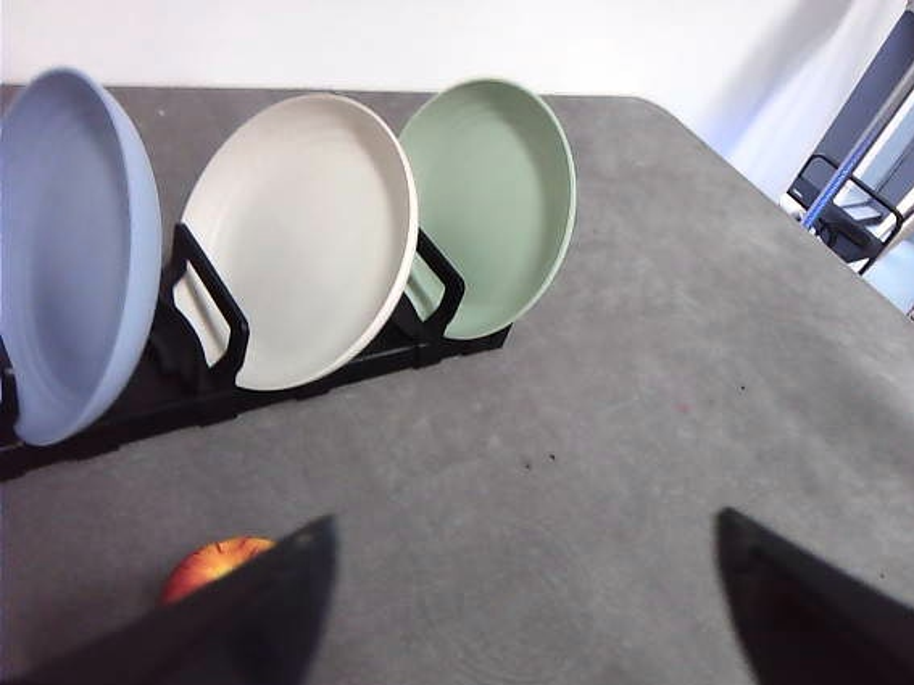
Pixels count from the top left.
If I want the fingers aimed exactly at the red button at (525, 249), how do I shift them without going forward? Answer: no red button in this image
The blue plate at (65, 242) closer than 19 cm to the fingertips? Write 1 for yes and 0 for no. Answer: 0
